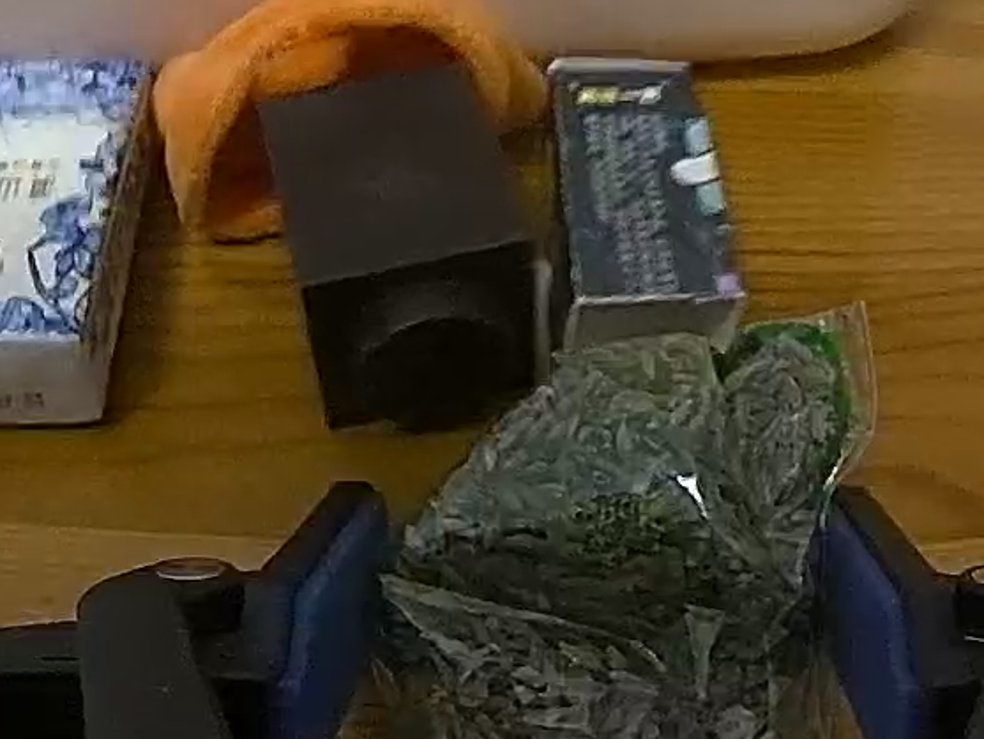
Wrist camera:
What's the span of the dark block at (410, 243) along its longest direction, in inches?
2.1 in.

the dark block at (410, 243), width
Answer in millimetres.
31 mm.

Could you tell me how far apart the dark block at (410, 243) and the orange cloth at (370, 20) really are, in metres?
0.040 m.

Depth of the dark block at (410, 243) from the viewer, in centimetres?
17.4 cm.

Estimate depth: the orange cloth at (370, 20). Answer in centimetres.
19.5 cm.

